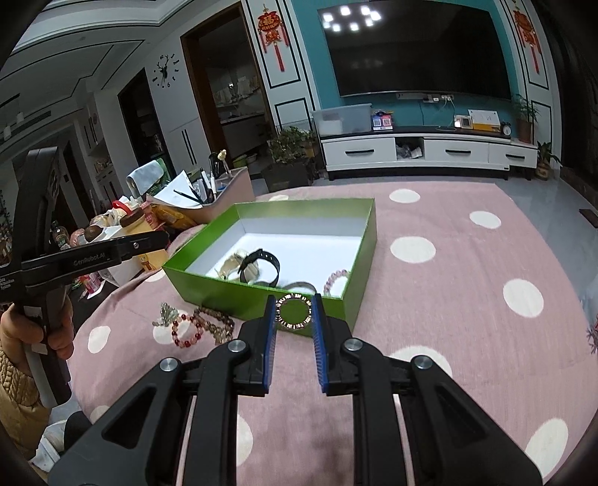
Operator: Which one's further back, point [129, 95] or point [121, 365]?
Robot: point [129, 95]
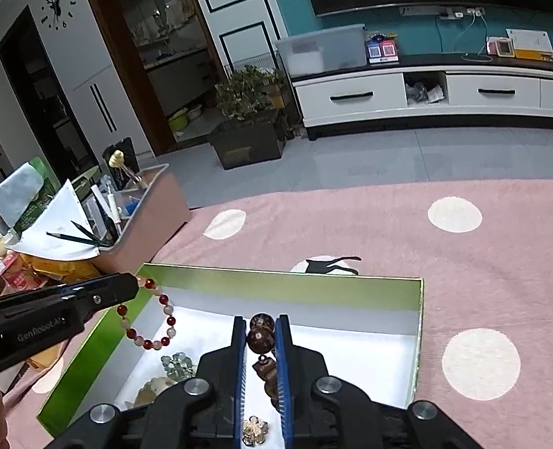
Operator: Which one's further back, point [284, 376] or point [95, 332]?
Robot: point [95, 332]
